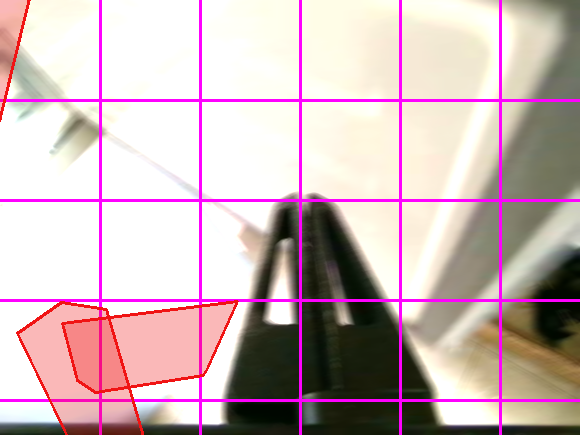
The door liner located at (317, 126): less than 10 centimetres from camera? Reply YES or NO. NO
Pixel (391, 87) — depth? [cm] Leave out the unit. 18.6
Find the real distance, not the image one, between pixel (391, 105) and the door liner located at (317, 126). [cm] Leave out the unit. 5.6
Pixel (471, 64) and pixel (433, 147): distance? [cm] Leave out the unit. 5.1
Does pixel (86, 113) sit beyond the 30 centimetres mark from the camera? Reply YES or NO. YES
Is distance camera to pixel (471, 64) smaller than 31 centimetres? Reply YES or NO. YES
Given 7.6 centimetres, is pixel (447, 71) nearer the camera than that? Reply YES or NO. NO
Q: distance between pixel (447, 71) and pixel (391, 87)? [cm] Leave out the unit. 2.7
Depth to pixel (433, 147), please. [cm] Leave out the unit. 20.2
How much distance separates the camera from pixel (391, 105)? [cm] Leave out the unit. 19.5
